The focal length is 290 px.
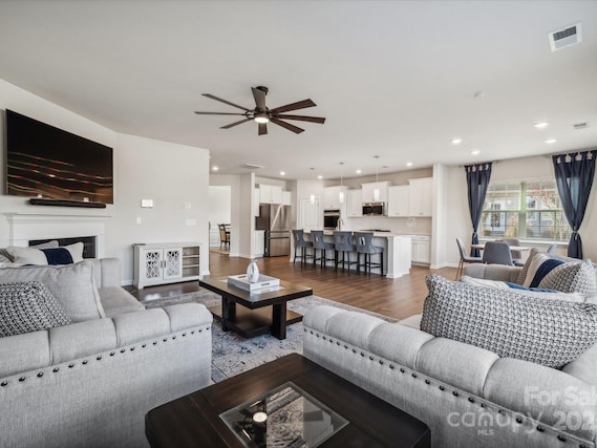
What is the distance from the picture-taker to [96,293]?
1.48 metres

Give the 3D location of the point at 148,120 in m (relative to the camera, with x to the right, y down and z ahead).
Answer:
(-2.12, -1.47, 4.07)

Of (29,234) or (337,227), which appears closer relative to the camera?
(29,234)

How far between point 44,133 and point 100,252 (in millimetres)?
1836

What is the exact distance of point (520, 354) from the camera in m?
0.99

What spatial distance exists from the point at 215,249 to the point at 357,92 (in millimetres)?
9072

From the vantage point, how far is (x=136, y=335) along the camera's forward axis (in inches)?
49.6

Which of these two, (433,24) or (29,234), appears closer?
(433,24)

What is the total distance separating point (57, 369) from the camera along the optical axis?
3.42ft

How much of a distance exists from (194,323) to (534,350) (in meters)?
1.41

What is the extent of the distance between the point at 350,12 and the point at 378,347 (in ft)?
6.87

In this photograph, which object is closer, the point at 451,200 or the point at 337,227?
the point at 451,200

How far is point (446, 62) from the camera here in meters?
2.58

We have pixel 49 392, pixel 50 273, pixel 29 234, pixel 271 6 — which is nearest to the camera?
pixel 49 392

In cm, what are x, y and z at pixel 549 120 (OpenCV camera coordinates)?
(345, -143, 400)

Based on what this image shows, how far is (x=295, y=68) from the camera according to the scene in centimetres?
271

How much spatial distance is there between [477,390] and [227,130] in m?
4.46

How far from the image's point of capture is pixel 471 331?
1.05 m

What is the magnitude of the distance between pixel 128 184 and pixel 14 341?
4.39 m

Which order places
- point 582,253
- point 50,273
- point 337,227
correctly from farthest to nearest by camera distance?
1. point 337,227
2. point 582,253
3. point 50,273

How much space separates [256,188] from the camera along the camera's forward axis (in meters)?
8.74

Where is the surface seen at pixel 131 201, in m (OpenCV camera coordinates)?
(-2.84, -0.37, 4.90)

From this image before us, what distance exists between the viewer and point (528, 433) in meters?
0.78
